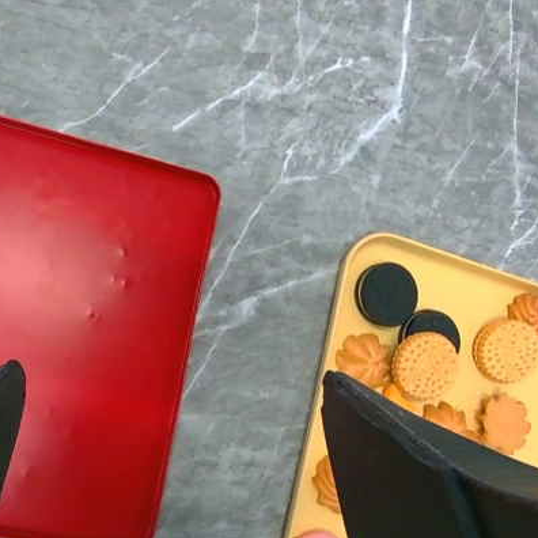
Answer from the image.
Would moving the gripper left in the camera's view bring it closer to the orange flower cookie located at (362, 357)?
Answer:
no
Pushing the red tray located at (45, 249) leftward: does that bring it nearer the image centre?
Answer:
no
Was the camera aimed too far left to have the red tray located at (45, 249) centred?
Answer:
no
